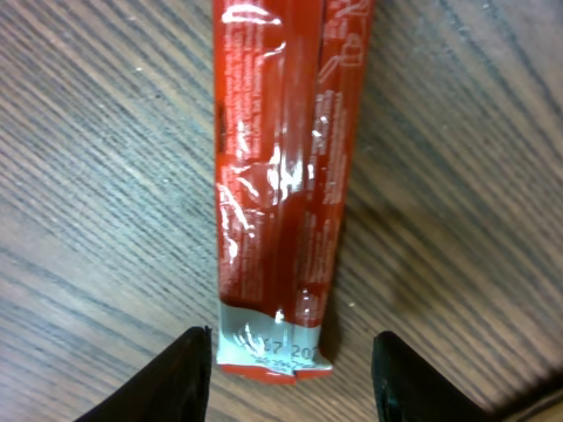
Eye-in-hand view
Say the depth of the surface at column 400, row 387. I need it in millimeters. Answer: 71 millimeters.
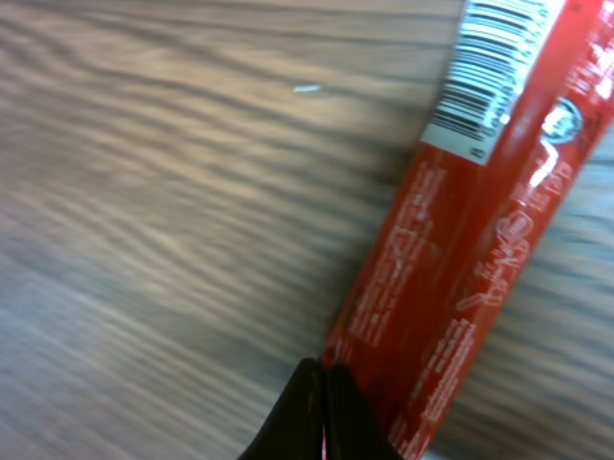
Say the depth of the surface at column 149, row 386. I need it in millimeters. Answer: 124 millimeters.
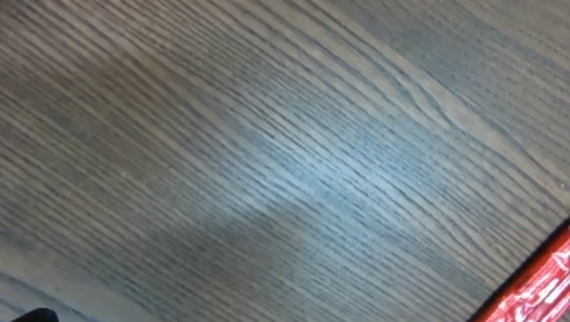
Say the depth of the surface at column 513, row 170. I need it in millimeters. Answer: 246 millimeters.
